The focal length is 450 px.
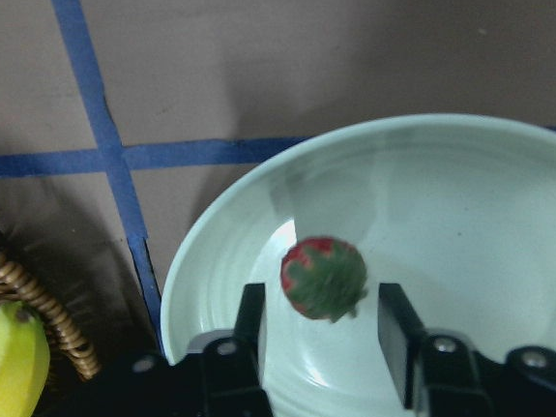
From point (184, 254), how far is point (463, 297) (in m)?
0.11

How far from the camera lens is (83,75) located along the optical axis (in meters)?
0.16

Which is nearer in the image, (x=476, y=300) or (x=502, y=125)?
(x=502, y=125)

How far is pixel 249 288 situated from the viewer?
0.15 metres

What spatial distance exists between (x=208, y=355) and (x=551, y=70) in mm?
134

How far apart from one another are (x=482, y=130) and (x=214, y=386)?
101mm

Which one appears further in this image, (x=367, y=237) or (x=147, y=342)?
(x=147, y=342)

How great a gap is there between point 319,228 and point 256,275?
34mm

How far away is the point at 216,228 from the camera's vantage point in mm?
161

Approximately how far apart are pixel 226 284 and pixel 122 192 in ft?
0.18

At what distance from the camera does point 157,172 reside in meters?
0.17

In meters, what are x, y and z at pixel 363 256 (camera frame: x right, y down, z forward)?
(0.034, 0.019, 0.179)

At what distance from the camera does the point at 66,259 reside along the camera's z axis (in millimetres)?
202

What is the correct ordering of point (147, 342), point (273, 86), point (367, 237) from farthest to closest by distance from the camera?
point (147, 342), point (367, 237), point (273, 86)

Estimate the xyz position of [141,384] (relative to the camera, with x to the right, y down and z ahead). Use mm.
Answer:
(-29, 38, 99)

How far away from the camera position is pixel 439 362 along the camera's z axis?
0.338 feet

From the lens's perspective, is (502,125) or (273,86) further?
(273,86)

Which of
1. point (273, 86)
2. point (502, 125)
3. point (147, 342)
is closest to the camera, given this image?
point (502, 125)

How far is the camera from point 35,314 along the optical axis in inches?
6.42

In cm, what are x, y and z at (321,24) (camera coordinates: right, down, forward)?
(1.4, -5.8, 14.1)

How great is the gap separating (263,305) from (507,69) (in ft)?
0.35

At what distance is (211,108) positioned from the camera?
16.0 cm

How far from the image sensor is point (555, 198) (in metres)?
0.15
